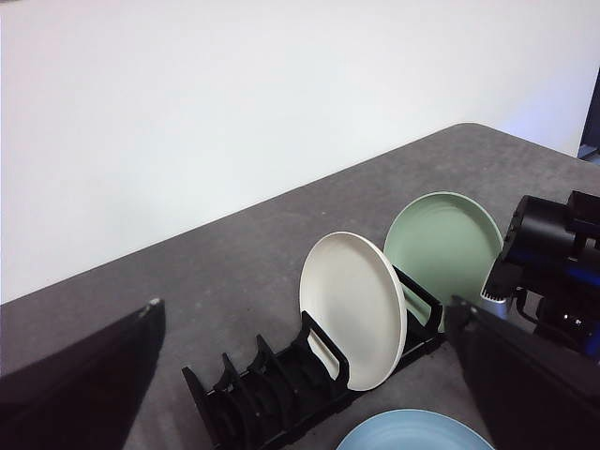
Please tell me the depth of the spot at (390, 277) as seen from the camera. I need it in centimeters.

48.5 cm.

Find a pale green plate. Give the pixel, then the depth in centimeters.

(441, 244), 62.5 cm

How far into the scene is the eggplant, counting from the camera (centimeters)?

I don't see the eggplant anywhere in the frame.

I'd like to know the distance between the spot at (518, 349) and the spot at (260, 359). I need it in centimeters.

51.7 cm.

